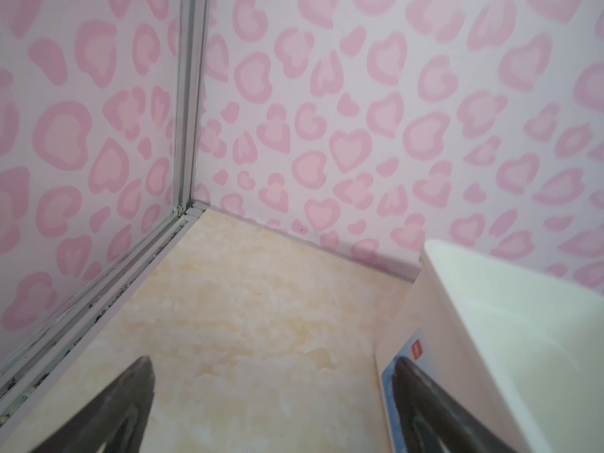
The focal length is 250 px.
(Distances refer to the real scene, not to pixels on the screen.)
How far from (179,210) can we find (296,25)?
382 millimetres

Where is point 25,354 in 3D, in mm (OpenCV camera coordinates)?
(-320, 139, 255)

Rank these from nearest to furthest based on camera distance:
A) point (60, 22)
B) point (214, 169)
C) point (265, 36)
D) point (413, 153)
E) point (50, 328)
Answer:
point (60, 22) < point (50, 328) < point (265, 36) < point (413, 153) < point (214, 169)

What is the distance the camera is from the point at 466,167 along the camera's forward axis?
0.47 m

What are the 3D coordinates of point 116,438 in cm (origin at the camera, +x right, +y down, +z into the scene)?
(-5.6, 5.9, 6.9)

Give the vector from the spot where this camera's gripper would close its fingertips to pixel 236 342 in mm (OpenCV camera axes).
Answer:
(-71, 86, 219)

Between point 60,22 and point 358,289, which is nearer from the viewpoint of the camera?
point 60,22

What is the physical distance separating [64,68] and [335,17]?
354mm

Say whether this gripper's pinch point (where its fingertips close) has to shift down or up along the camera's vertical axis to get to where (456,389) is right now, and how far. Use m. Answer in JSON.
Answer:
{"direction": "down", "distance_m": 0.069}

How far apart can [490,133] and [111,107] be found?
553 mm

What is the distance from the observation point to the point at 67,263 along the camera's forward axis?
0.960 feet

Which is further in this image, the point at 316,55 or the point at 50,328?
the point at 316,55

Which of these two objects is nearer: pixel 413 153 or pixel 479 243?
pixel 413 153

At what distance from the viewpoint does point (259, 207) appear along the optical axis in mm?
540

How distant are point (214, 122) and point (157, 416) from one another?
430mm

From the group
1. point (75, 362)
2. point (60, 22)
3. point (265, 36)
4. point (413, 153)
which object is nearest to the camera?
point (60, 22)

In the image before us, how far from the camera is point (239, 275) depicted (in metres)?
0.40

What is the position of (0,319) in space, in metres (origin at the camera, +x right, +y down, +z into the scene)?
(-0.318, 0.092, 0.228)

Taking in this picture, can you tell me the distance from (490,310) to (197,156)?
1.723 feet

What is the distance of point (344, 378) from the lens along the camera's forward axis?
12.88 inches

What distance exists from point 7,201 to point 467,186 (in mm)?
626

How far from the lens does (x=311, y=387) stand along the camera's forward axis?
0.30 m

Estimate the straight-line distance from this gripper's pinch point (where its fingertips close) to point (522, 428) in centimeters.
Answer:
16.1

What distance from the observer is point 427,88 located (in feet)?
1.37

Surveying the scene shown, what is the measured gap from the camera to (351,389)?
0.32m

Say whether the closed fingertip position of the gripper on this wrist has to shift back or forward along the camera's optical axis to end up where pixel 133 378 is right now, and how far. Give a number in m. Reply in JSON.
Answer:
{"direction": "back", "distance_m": 0.017}

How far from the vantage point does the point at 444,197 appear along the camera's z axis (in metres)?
0.49
